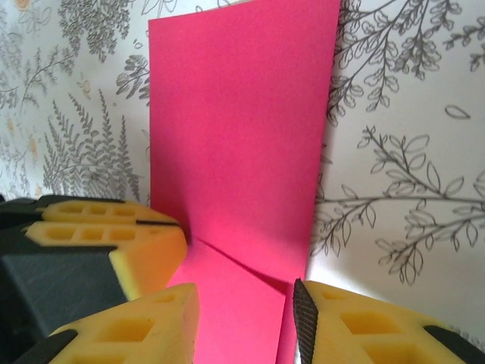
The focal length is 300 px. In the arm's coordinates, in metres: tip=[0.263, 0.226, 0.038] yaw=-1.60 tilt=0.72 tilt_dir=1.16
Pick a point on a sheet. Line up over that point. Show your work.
Sheet: at (242, 129)
Going straight down, the gripper lands at: (290, 264)
Offset right in the image ≈ -0.021 m
Offset up in the image ≈ 0.050 m
Image right, in the arm's axes = (cos(yaw), sin(yaw)) = (cos(-1.60), sin(-1.60)) = (-0.029, -1.000)
Image up, in the arm's axes = (-sin(yaw), cos(yaw)) = (1.000, -0.029)
Move = offset right × image right + offset up × image up = -0.021 × (-0.029, -1.000) + 0.050 × (1.000, -0.029) = (0.051, 0.020) m
New position = tip + move = (0.263, 0.226) + (0.051, 0.020) = (0.314, 0.246) m
Distance to move = √(0.051² + 0.020²) = 0.055 m
Already lined up (within 0.02 m)? 0.055 ≥ 0.02, so no
